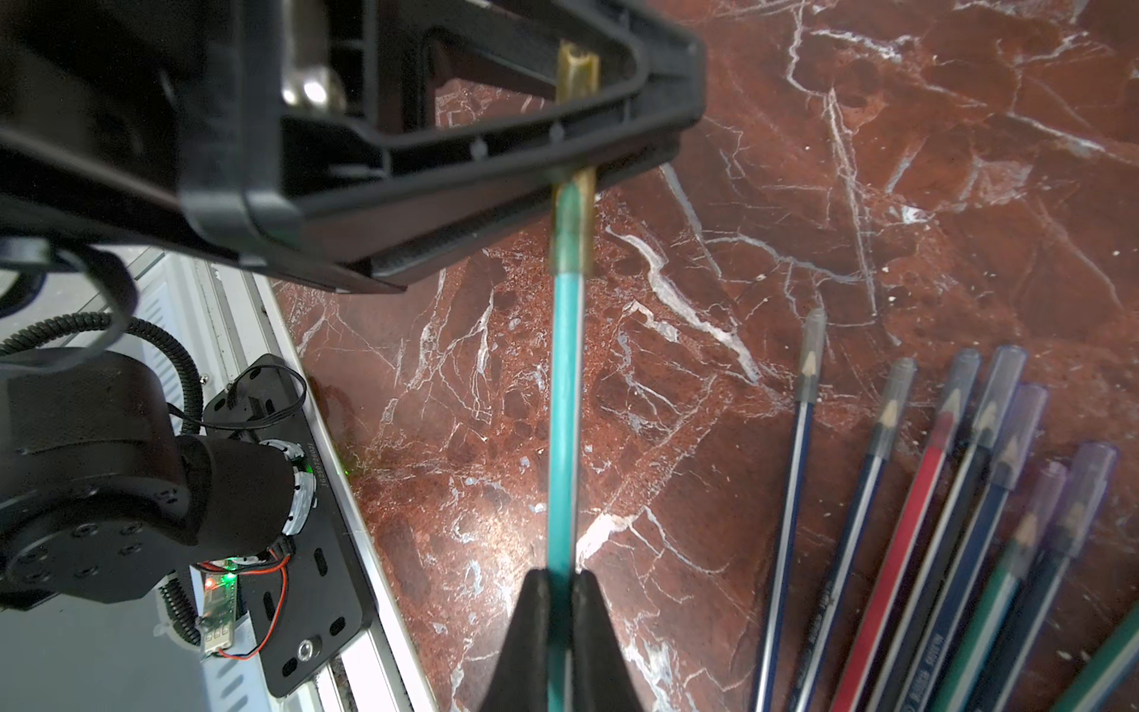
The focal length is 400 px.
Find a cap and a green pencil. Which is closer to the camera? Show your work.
Cap: pixel (816, 320), depth ≈ 20.5 cm
Green pencil: pixel (1010, 572), depth ≈ 15.4 cm
Comparison: 15.4 < 20.5
Answer: green pencil
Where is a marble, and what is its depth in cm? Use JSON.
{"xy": [903, 174], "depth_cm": 21.8}
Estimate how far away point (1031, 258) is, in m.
0.189
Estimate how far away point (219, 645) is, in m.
0.233
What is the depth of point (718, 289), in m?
0.228
